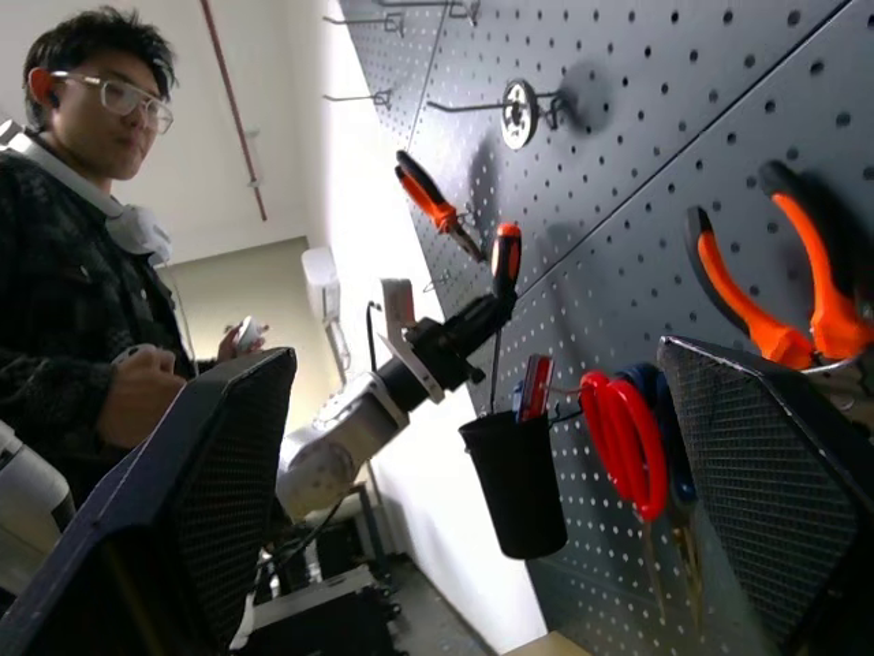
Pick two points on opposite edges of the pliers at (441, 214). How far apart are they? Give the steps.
True size ~ 15.7 cm
Edges: (396, 157), (480, 262)
Size in the image = sqrt((480 - 396)**2 + (262 - 157)**2) = 134 px
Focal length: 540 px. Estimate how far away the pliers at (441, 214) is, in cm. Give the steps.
Depth = focal length * true size / size in the image = 540 * 15.7 / 134 = 63.3 cm
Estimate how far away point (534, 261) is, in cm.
48.0
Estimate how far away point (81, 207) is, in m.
0.882
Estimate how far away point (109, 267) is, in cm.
86.7
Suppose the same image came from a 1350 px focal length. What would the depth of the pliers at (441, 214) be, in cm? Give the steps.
Depth = focal length * true size / size in the image = 1350 * 15.7 / 134 = 158.2 cm
